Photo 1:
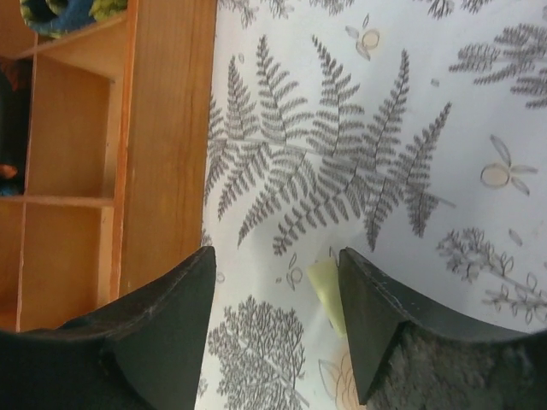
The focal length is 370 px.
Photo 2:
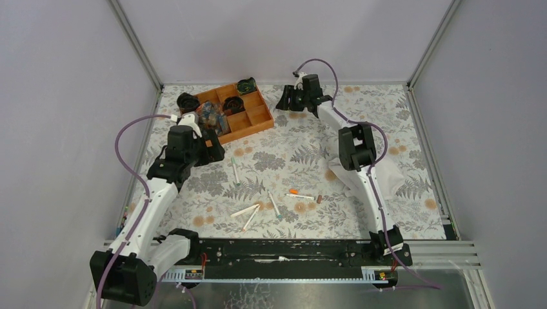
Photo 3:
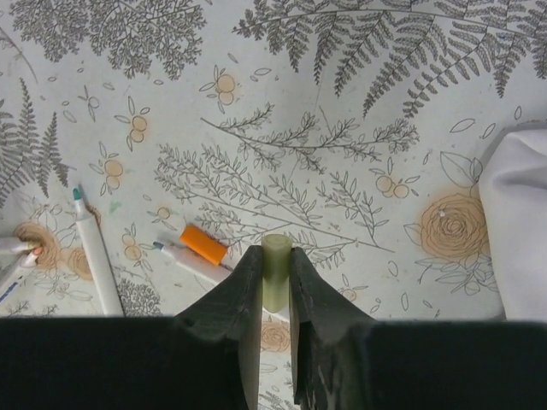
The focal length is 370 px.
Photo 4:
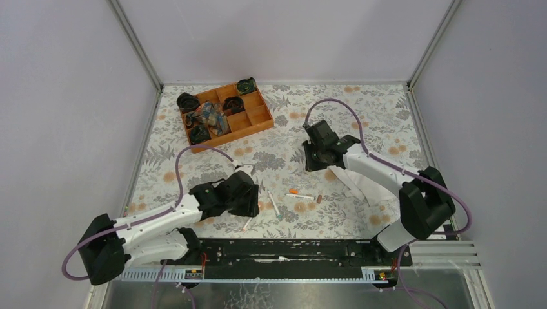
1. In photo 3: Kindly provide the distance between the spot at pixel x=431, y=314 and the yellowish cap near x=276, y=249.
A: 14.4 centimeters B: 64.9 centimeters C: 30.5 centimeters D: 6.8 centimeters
A: 14.4 centimeters
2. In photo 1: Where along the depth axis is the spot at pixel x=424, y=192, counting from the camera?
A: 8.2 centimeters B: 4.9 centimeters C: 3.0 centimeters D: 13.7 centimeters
D: 13.7 centimeters
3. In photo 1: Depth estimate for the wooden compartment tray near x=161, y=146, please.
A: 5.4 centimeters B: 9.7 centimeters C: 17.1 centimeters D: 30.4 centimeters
C: 17.1 centimeters
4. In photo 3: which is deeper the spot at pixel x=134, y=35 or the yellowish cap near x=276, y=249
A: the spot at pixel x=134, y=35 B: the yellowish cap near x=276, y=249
A: the spot at pixel x=134, y=35
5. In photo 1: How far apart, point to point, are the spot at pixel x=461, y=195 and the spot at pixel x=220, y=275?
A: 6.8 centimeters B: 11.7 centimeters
B: 11.7 centimeters
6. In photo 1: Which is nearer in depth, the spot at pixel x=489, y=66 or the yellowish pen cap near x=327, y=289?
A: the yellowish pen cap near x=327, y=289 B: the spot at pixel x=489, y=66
B: the spot at pixel x=489, y=66
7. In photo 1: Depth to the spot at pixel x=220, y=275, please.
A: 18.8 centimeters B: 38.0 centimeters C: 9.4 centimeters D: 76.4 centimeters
A: 18.8 centimeters
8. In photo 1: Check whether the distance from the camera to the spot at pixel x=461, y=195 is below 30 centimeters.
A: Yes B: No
A: Yes
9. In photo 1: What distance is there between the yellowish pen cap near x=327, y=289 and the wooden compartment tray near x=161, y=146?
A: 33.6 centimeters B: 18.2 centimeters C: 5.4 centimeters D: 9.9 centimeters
D: 9.9 centimeters
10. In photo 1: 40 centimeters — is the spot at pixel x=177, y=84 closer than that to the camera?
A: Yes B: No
A: Yes
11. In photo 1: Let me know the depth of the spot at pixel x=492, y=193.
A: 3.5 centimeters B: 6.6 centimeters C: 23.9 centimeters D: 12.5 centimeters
D: 12.5 centimeters
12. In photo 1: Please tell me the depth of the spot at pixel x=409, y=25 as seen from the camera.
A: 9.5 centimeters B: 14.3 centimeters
B: 14.3 centimeters
